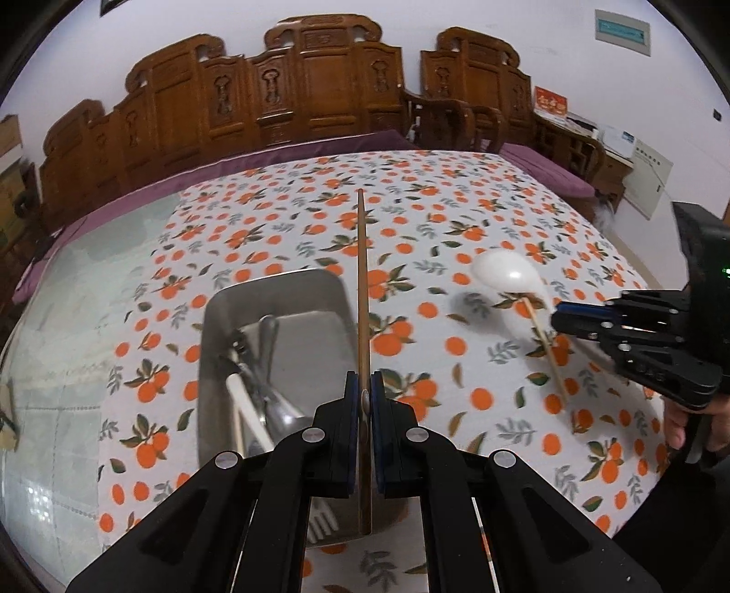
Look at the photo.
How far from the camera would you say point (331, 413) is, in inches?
about 3.7 inches
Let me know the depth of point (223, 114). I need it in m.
about 0.892 metres
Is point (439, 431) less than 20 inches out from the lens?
yes
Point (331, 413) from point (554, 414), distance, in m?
about 0.223 metres
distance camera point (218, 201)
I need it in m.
about 0.463 metres
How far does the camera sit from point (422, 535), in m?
about 0.148 metres
